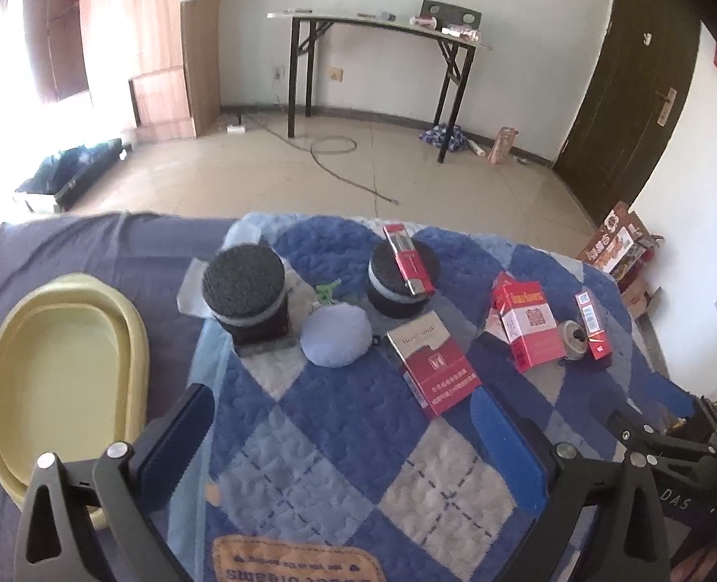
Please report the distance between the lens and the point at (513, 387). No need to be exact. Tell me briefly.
Close to 26 centimeters.

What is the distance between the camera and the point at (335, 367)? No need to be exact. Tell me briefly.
Looks like 24 centimeters.

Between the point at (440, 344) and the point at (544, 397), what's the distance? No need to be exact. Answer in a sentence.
It's about 14 centimeters.

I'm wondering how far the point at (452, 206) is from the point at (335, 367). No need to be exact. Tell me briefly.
About 115 centimeters, straight-line.

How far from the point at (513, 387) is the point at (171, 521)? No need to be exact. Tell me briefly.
Straight line: 33 centimeters.

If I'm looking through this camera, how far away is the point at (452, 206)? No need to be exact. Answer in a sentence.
It's about 122 centimeters away.

